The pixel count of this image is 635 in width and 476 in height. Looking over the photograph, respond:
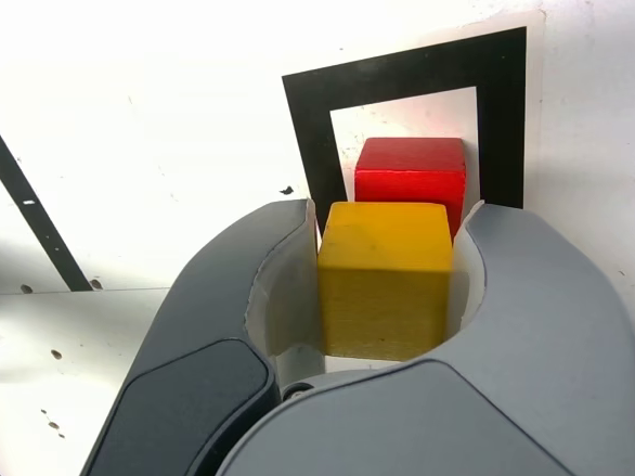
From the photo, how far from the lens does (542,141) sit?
0.577ft

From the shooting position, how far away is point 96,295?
0.946 feet

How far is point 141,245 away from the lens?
0.255 m

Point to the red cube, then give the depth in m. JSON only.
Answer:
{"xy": [412, 170], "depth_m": 0.144}

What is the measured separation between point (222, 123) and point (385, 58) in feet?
0.266

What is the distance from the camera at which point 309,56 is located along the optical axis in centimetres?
17.9

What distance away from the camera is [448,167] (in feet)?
0.479

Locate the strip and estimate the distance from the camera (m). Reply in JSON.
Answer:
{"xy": [20, 190], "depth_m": 0.253}

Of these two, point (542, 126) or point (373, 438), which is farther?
point (542, 126)

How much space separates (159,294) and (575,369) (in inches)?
10.08

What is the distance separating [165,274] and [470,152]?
7.47 inches

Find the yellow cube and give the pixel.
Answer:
(385, 279)

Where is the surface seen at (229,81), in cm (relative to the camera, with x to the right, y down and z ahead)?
(-4.0, -7.1, 19.2)

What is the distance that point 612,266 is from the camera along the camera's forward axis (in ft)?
0.647

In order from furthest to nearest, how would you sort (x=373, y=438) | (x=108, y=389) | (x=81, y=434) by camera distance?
(x=81, y=434) → (x=108, y=389) → (x=373, y=438)

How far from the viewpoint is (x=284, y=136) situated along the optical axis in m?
0.199

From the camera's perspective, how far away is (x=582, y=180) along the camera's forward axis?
18.0 centimetres

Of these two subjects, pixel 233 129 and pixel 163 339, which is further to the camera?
pixel 233 129

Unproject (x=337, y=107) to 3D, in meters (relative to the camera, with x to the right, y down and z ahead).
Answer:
(0.009, -0.057, 0.187)
